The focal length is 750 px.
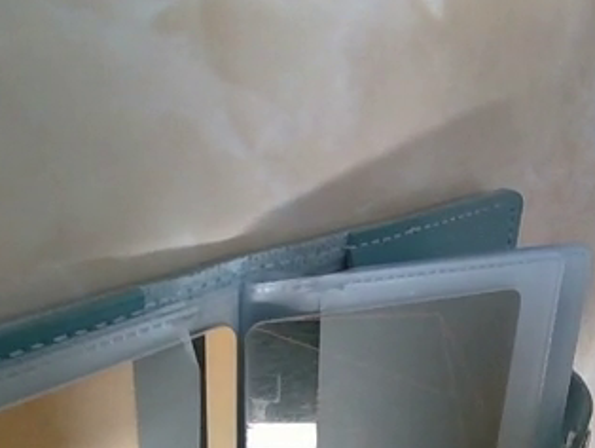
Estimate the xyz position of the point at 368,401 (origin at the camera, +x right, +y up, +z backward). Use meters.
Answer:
(0.013, -0.032, -0.132)

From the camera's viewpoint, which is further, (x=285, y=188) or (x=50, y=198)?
(x=285, y=188)

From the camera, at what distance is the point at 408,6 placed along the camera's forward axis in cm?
13.8

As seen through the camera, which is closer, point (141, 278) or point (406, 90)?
point (141, 278)

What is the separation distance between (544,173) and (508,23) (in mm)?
45

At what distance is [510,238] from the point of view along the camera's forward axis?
0.175 m

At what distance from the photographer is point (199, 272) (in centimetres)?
11.6

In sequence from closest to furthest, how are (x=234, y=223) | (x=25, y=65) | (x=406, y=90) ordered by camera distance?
(x=25, y=65) < (x=234, y=223) < (x=406, y=90)

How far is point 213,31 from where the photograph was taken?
0.361 feet

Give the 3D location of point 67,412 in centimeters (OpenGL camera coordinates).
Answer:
(-3.0, -2.5, -9.8)

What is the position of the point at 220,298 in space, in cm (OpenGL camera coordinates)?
(-1.1, -1.1, -11.3)

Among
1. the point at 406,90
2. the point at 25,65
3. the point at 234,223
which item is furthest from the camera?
the point at 406,90

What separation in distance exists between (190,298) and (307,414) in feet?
0.107

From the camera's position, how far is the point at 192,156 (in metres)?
0.112

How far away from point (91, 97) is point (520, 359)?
3.66 inches

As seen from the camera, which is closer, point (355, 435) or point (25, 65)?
point (25, 65)

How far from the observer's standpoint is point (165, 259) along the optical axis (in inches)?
4.47

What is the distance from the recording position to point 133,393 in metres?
0.104

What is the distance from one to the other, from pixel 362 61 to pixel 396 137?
1.8cm

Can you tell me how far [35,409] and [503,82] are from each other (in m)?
0.120

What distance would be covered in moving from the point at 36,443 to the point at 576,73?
0.155 metres

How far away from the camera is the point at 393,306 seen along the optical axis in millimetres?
128

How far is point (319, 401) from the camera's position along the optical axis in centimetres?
12.7
